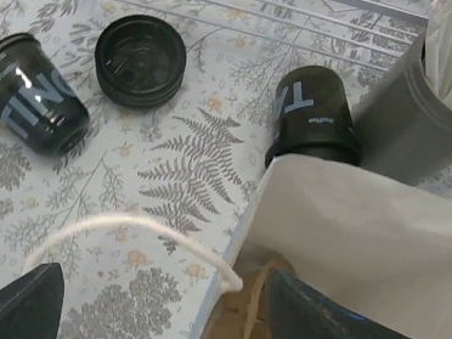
To tow the black lid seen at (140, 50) farther from the black coffee cup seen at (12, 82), which way should the robot drag it, right or left? Right
Keeping the black coffee cup visible while masking the black lid, from which side of the image should a card slide in: left or right? Right
